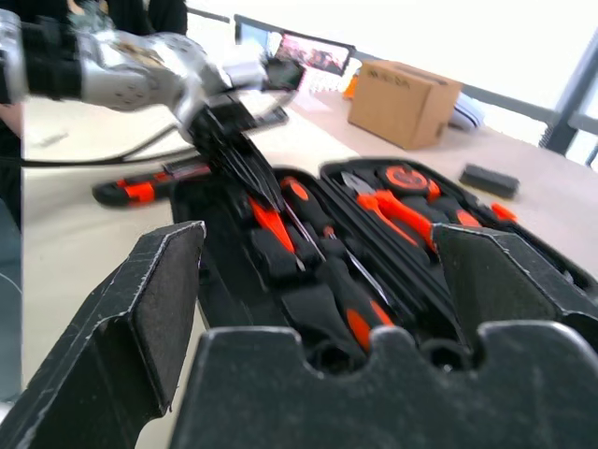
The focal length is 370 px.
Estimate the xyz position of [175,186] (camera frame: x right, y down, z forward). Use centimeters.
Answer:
(-10.6, -3.2, 32.8)

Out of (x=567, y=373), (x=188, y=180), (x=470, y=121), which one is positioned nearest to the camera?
(x=567, y=373)

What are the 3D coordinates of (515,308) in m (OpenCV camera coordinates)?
(0.041, 0.016, 0.067)

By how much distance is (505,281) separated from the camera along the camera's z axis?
7.0cm

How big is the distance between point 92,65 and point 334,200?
0.228 m

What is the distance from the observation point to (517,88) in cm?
77.5

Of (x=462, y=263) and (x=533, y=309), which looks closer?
(x=533, y=309)

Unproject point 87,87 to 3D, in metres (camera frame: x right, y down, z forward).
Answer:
(-0.168, -0.109, 0.297)

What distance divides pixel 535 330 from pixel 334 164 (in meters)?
0.366

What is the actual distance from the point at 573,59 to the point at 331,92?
472 millimetres

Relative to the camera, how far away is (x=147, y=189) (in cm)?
33.9

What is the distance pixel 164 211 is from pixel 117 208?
1.72 inches

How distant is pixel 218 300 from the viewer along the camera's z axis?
0.229m

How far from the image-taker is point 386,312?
0.793 ft

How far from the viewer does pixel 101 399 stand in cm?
5.7

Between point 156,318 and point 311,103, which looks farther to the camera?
point 311,103

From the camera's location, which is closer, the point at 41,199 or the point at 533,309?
the point at 533,309

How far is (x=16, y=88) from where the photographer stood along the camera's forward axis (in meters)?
0.276

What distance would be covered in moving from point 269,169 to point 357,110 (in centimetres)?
33.4

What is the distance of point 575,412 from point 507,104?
35.96 inches

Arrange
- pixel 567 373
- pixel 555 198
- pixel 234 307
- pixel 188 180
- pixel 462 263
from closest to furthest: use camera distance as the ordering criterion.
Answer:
pixel 567 373
pixel 462 263
pixel 234 307
pixel 188 180
pixel 555 198

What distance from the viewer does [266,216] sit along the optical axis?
0.998 feet

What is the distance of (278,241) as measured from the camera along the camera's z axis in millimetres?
284
